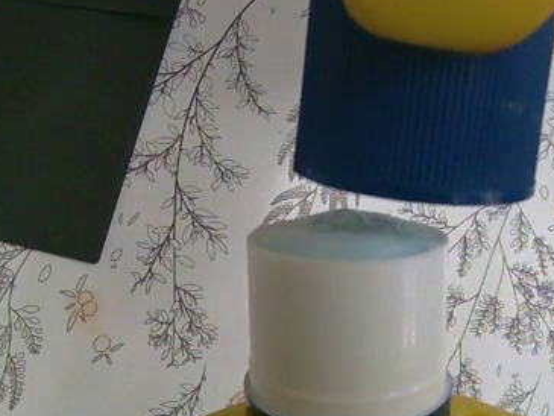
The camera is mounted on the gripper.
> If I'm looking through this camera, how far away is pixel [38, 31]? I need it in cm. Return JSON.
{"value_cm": 22.3}
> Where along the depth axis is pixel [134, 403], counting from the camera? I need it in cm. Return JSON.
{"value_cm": 20.6}
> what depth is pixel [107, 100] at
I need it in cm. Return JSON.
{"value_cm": 22.3}
